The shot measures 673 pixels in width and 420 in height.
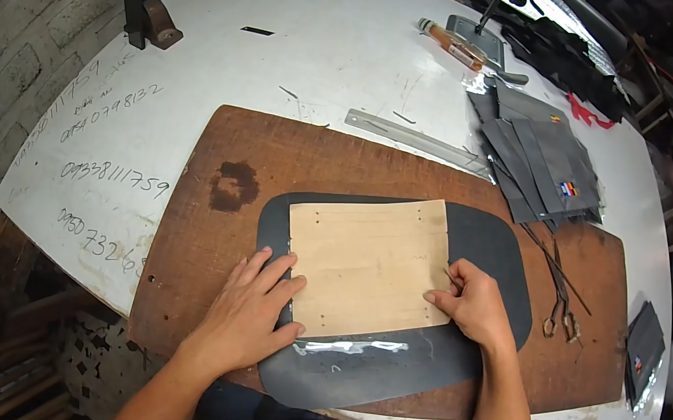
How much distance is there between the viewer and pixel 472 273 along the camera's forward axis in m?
0.360

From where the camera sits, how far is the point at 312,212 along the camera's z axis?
416 millimetres

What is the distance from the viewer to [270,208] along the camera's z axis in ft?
1.396

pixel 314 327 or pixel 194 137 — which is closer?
pixel 314 327

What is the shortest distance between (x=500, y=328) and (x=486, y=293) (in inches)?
1.90

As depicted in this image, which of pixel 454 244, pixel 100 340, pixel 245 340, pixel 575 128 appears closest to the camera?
pixel 245 340

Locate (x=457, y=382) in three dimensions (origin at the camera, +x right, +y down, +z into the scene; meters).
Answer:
(0.169, 0.240, 0.363)

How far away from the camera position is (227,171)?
438 mm

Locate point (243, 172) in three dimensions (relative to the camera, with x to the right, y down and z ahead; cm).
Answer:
(-13.7, -5.7, 44.2)

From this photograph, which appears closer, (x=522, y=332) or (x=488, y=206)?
(x=522, y=332)

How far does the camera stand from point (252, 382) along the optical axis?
33.2 cm

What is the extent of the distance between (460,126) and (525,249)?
271 millimetres

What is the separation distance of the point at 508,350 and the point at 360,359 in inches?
7.40

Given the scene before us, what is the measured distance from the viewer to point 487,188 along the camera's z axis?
1.635 feet

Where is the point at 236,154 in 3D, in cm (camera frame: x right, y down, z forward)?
(-15.2, -8.6, 45.3)

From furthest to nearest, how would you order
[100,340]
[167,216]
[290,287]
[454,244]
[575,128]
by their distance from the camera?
[100,340] > [575,128] > [454,244] > [167,216] > [290,287]

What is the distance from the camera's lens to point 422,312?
394mm

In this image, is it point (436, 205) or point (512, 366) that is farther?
point (436, 205)

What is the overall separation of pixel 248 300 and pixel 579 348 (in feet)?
1.876

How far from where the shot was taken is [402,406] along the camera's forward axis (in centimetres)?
34.1

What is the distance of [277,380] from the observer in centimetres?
33.2

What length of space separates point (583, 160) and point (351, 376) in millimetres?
669

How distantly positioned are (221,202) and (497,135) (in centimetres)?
50.9
